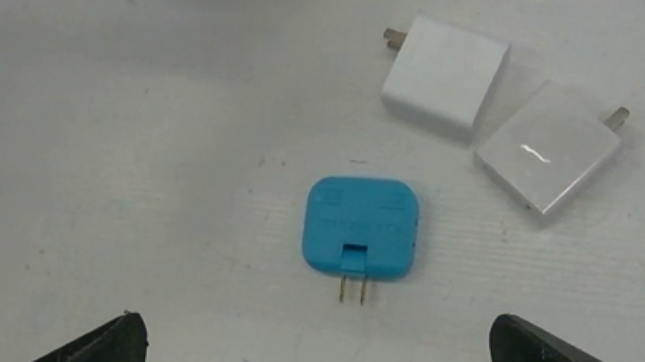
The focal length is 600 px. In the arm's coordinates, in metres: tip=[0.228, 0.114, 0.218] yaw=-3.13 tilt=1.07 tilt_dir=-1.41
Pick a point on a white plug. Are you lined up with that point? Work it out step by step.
White plug: pixel (448, 64)
Spot straight below the gripper: (417, 349)
Error right in the image ≈ 0.027 m
Error up in the image ≈ 0.154 m
Image right, in the arm's axes = (cos(yaw), sin(yaw)) = (cos(-3.13), sin(-3.13)) = (-1.000, -0.012)
Image up, in the arm's axes = (-sin(yaw), cos(yaw)) = (0.012, -1.000)
Move = error right × image right + error up × image up = 0.027 × (-1.000, -0.012) + 0.154 × (0.012, -1.000) = (-0.025, -0.154) m
Target = tip + move = (0.228, 0.114) + (-0.025, -0.154) = (0.203, -0.040) m
Length of the move = √((-0.025)² + (-0.154)²) = 0.156 m
Lined up (within 0.02 m)? 0.156 ≥ 0.02, so no
